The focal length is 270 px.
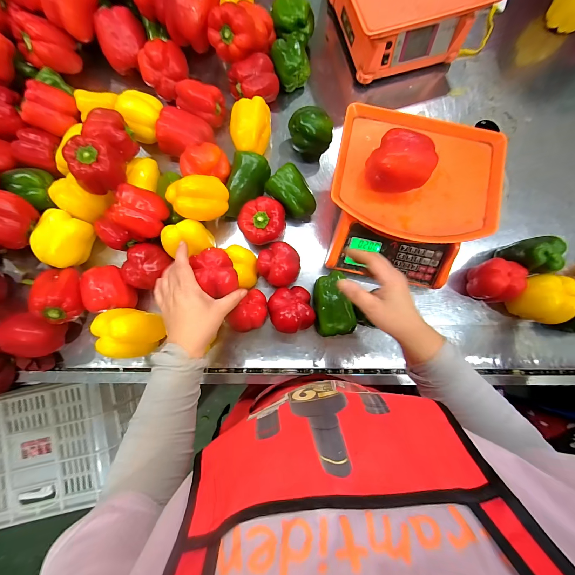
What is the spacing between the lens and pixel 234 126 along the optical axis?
0.520 meters

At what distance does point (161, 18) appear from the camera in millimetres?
503

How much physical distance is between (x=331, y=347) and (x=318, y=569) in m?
0.393

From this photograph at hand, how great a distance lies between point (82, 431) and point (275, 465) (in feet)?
2.636

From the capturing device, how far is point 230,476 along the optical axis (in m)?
0.202

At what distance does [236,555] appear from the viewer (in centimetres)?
16.3

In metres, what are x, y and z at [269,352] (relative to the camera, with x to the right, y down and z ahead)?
(-0.037, 0.131, 0.536)

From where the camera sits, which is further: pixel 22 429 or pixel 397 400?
pixel 22 429

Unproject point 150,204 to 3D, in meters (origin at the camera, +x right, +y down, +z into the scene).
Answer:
(-0.232, -0.140, 0.450)

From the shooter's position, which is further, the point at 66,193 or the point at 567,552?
the point at 66,193

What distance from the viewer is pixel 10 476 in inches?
28.15

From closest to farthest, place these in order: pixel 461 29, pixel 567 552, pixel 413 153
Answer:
pixel 567 552 < pixel 413 153 < pixel 461 29

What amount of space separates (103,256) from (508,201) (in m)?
0.868

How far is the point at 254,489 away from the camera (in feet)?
0.635

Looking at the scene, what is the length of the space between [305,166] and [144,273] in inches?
15.64

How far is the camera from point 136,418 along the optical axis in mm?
336

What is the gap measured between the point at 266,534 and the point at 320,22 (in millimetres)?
890

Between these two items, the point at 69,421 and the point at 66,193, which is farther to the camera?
the point at 69,421

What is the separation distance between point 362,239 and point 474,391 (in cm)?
29.2

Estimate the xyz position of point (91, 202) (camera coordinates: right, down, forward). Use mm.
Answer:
(-358, -155, 485)

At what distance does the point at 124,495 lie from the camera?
0.284 metres

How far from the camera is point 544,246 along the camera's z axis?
456mm

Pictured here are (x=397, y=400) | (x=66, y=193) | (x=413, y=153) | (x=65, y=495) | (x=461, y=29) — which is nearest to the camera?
(x=397, y=400)
